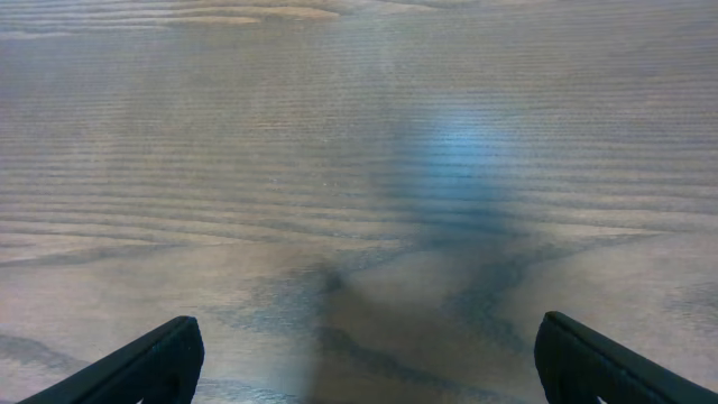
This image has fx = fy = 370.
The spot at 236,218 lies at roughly twenty-one centimetres from the camera.
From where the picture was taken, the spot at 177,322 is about nine centimetres away.
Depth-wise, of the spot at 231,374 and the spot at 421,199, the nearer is the spot at 231,374.
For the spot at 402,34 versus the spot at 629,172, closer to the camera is the spot at 629,172.
